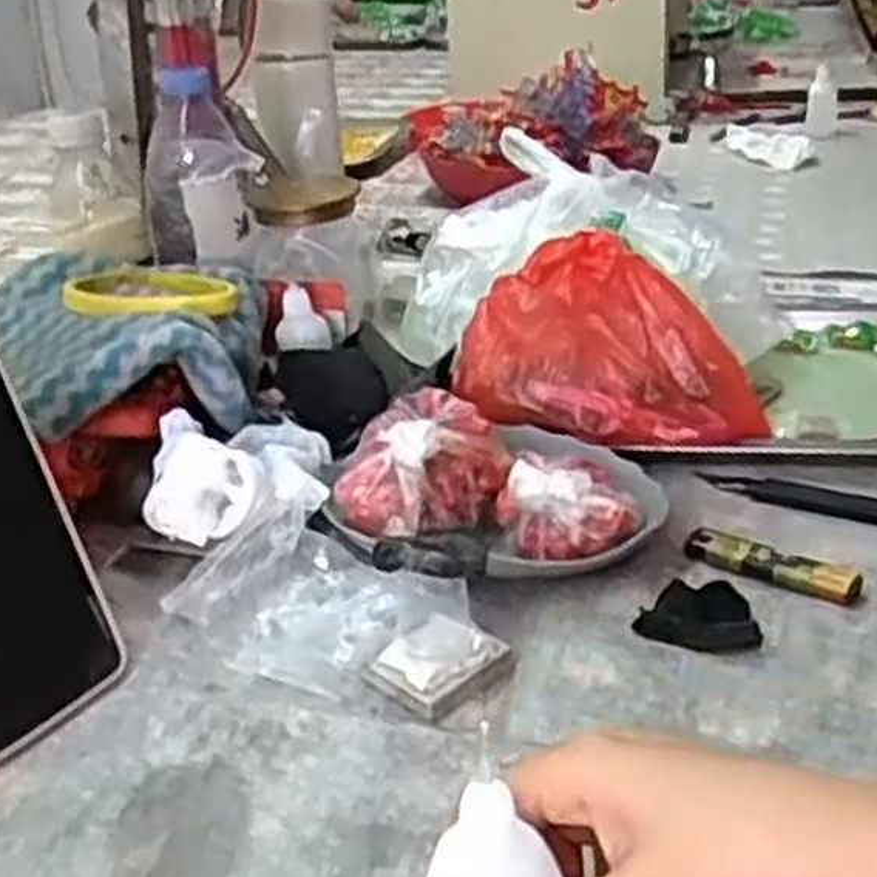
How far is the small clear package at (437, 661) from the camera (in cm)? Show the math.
Opposite edges: (362, 676), (513, 654)
Physical span ≈ 6.4 cm
Span in the image = sqrt((513 - 362)^2 + (676 - 654)^2) = 153 px
Focal length ≈ 1210 px
Depth = focal length * physical span / span in the image = 1210 * 6.4 / 153 = 50.6 cm
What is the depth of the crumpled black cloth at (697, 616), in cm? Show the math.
Opposite edges: (631, 626), (762, 631)
Physical span ≈ 5.7 cm
Span in the image = sqrt((762 - 631)^2 + (631 - 626)^2) = 131 px
Depth = focal length * physical span / span in the image = 1210 * 5.7 / 131 = 52.6 cm
